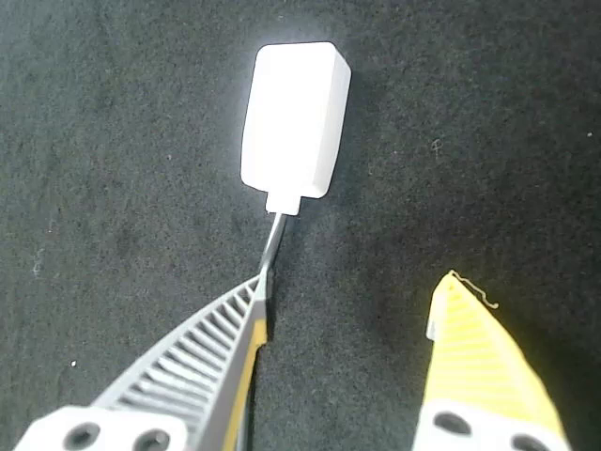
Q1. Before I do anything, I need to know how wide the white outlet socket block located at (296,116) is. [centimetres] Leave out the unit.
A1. 3.4

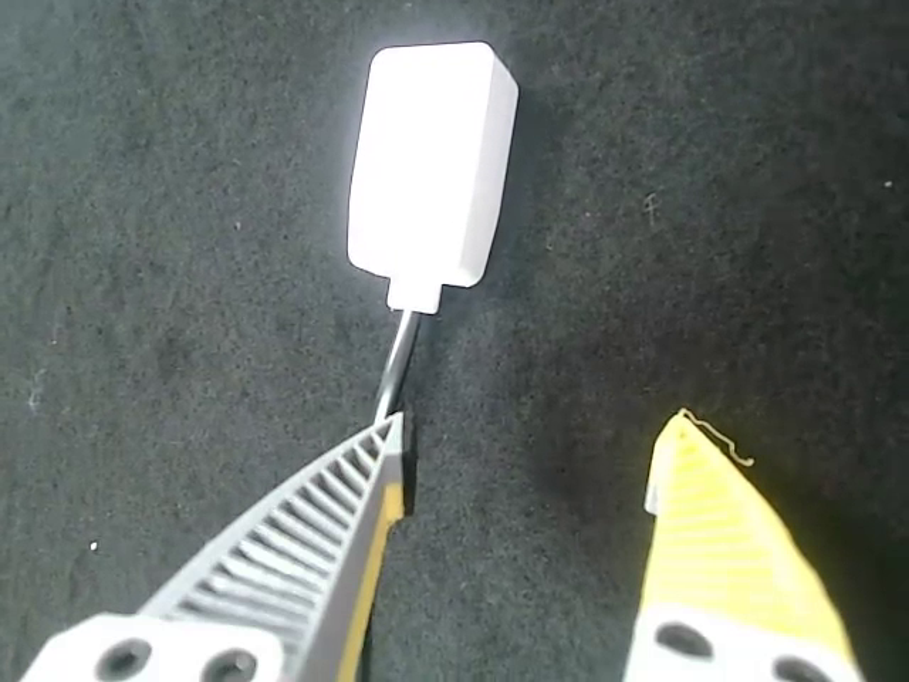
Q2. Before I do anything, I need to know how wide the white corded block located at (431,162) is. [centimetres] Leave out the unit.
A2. 3.4

